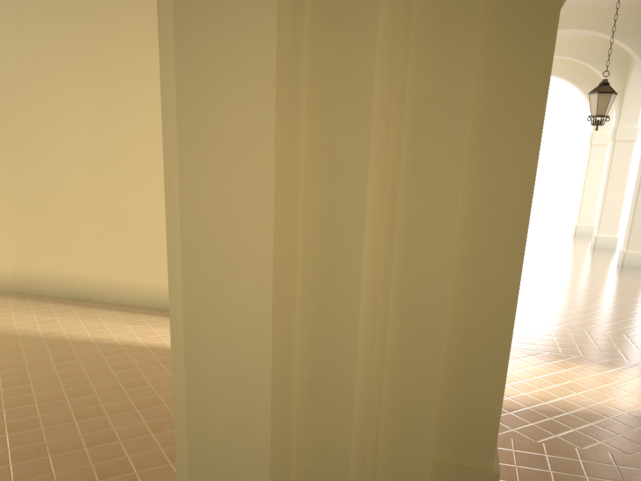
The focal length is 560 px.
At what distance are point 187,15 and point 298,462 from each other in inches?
71.1

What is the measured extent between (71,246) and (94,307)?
1.21m

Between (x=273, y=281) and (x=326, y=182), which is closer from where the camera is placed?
(x=273, y=281)

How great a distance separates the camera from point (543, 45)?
3598 millimetres

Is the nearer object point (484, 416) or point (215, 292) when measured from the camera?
point (215, 292)

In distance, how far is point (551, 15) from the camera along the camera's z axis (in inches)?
141

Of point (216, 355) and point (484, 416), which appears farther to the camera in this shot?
point (484, 416)

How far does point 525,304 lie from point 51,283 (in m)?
8.95

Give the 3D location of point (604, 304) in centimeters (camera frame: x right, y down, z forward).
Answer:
(577, 129, 1126)

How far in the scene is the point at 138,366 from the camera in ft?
22.6

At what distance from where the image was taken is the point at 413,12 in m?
2.81

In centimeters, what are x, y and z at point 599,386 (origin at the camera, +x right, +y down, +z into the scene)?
(351, 182, 683)

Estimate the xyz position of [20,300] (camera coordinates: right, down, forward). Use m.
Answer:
(-5.27, 1.05, 9.81)

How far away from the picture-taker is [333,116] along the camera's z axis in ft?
7.19

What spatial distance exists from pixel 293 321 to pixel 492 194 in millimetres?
2052

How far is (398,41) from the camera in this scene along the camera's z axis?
2644mm

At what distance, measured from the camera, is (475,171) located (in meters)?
3.78

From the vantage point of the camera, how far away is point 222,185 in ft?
6.44

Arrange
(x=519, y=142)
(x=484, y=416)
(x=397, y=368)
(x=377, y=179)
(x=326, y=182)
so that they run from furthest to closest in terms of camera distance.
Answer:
(x=484, y=416) → (x=519, y=142) → (x=397, y=368) → (x=377, y=179) → (x=326, y=182)

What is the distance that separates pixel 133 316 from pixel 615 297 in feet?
32.2

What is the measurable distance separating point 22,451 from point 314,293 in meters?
3.95

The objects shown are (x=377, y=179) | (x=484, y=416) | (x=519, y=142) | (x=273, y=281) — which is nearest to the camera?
(x=273, y=281)

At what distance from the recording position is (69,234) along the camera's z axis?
989 centimetres
